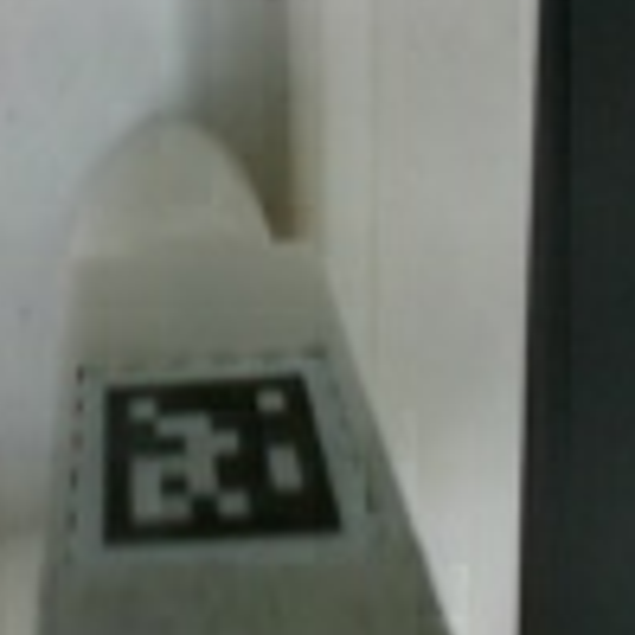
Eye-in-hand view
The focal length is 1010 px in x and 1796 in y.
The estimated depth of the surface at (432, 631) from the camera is seventy-four millimetres.
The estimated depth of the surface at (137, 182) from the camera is one hundred forty-six millimetres.
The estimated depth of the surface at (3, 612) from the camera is one hundred forty-nine millimetres.
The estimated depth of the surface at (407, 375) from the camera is one hundred forty millimetres.
